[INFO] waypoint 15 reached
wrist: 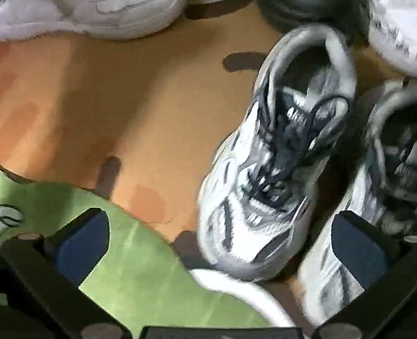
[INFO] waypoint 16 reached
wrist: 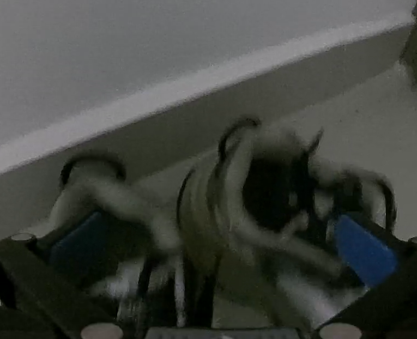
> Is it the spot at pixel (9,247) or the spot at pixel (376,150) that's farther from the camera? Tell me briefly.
Looks like the spot at pixel (376,150).
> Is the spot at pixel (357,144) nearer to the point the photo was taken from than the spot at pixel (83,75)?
No.
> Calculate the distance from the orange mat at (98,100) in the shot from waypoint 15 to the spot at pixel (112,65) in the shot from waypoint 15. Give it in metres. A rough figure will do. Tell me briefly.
Around 0.05 m.
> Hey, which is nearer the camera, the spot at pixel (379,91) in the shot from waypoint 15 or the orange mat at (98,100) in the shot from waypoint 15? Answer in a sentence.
The spot at pixel (379,91) in the shot from waypoint 15 is closer to the camera.
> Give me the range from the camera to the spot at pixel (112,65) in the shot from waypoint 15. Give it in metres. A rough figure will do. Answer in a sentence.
It's roughly 0.47 m from the lens.
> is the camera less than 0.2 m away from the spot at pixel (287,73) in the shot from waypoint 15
No.
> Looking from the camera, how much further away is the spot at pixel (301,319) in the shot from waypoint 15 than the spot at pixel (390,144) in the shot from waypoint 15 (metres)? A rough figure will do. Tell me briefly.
About 0.06 m further away.
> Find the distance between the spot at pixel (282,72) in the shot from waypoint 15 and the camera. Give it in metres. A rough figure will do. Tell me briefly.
Roughly 0.34 m.
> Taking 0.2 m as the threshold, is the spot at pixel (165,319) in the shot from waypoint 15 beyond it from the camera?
Yes.
